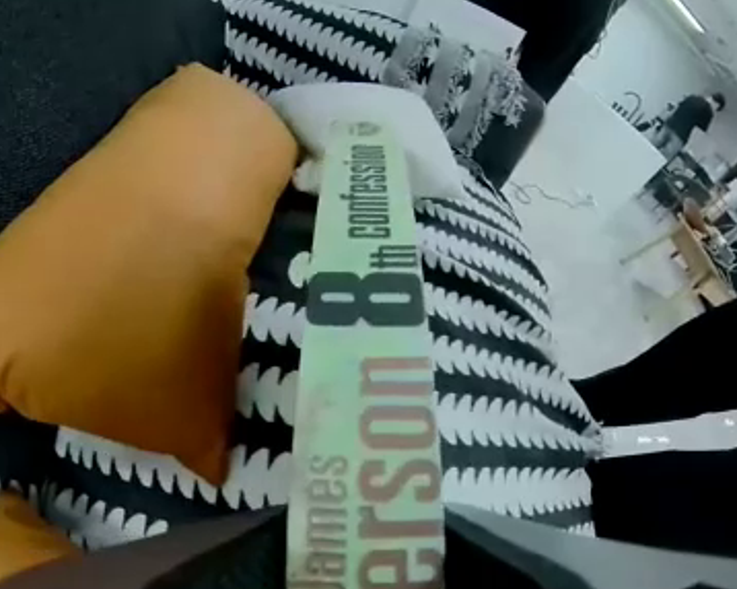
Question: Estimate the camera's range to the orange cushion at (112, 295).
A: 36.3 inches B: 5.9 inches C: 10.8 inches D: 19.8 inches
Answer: B

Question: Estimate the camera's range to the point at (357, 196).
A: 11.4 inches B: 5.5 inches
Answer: B

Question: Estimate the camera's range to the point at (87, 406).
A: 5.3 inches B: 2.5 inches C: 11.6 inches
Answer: A

